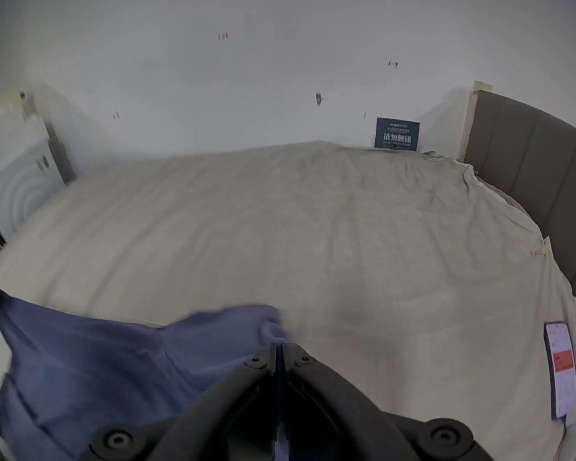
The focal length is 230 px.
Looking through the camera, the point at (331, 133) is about 83.1 centimetres away.
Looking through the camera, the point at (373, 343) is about 24.0 centimetres away.
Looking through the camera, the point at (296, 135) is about 85.7 centimetres away.
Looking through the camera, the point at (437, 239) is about 36.3 centimetres away.
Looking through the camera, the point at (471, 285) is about 27.5 centimetres away.
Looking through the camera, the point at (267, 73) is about 71.7 centimetres away.
